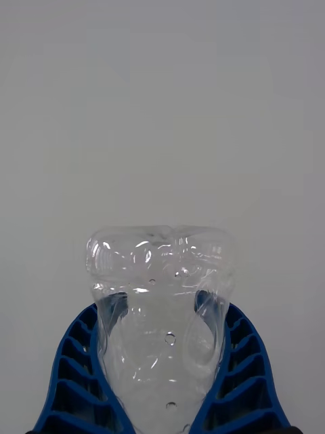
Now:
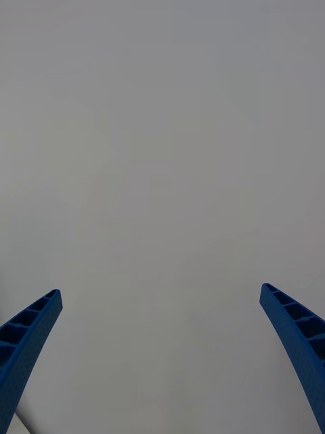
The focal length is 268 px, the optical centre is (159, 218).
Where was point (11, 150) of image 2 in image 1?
out of view
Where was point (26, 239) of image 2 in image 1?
out of view
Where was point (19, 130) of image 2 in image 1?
out of view
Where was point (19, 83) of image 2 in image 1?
out of view
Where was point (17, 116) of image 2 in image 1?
out of view
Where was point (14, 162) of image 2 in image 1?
out of view
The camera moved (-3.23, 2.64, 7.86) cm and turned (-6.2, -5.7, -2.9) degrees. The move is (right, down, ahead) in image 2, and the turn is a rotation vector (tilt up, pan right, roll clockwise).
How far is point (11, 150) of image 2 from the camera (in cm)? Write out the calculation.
Same point in image 1: out of view, so can't triangulate
Estimated depth ≈ 37.7 cm
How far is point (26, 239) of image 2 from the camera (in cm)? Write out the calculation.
Same point in image 1: out of view, so can't triangulate
Estimated depth ≈ 35.5 cm
